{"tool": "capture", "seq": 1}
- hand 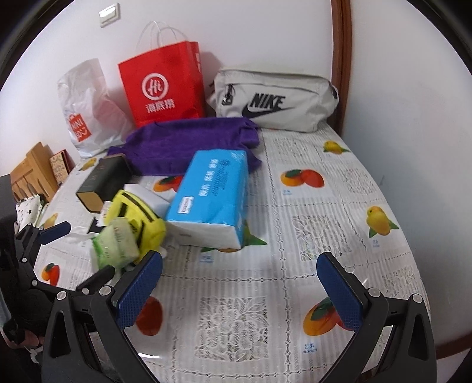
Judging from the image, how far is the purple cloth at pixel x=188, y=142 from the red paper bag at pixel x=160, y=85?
around 0.201 m

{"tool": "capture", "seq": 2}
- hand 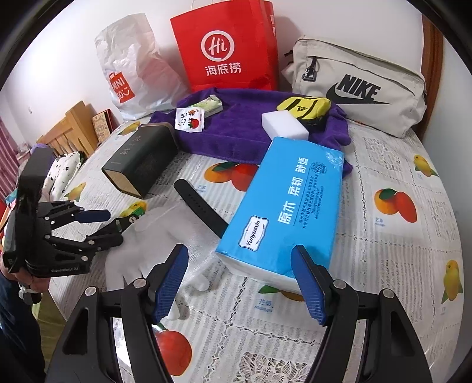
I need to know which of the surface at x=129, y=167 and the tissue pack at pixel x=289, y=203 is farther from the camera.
the surface at x=129, y=167

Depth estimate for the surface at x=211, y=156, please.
around 0.285 m

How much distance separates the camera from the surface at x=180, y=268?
around 0.099 m

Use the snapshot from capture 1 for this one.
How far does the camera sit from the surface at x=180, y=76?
around 0.391 m

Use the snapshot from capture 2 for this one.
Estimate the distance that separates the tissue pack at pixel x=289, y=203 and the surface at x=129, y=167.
around 0.212 m

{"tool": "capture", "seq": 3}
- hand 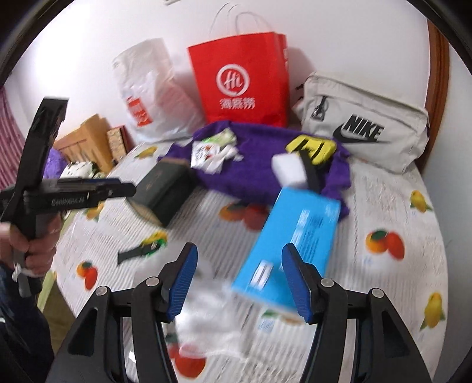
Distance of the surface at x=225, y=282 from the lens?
around 0.227 m

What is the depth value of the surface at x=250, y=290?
around 0.165 m

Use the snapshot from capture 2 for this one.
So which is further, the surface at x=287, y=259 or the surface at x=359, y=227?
the surface at x=359, y=227

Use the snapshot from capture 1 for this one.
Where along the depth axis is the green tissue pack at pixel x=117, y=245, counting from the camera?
around 0.165 m

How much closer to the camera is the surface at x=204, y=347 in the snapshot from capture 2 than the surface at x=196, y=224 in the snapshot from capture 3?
0.171 m

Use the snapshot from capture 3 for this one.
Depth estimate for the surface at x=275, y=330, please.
around 0.174 m

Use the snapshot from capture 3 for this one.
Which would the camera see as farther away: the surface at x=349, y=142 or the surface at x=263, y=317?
the surface at x=349, y=142

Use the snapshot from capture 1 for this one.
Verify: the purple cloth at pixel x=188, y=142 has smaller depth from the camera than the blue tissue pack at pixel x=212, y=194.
no

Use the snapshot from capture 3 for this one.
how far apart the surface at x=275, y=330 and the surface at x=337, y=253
around 0.136 m

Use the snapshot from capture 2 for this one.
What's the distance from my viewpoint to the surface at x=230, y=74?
around 0.360 m

